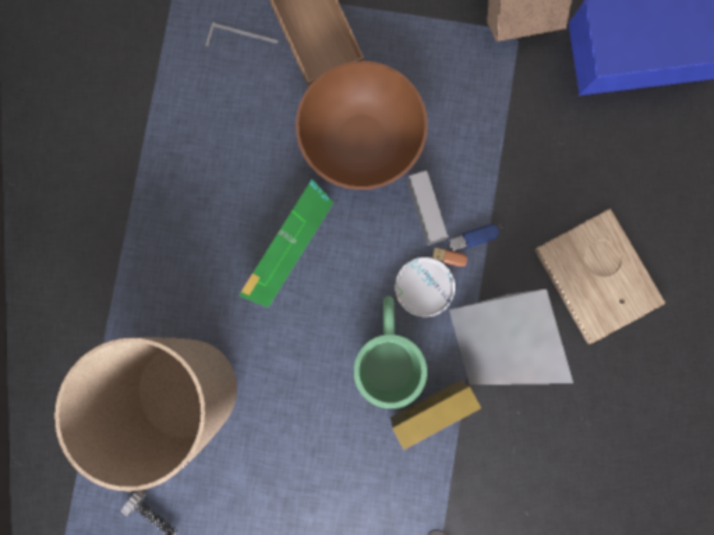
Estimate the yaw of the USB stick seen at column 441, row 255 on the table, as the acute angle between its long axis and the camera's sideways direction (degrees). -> approx. 14 deg
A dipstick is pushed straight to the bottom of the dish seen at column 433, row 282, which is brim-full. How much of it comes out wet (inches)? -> approx. 0.4 inches
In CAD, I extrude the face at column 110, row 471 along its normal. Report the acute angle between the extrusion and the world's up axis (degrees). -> approx. 89 deg
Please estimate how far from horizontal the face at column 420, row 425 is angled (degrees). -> approx. 0 deg
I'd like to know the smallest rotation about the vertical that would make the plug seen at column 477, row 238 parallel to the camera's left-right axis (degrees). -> approx. 19 deg
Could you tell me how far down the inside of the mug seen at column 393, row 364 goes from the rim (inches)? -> approx. 2.0 inches
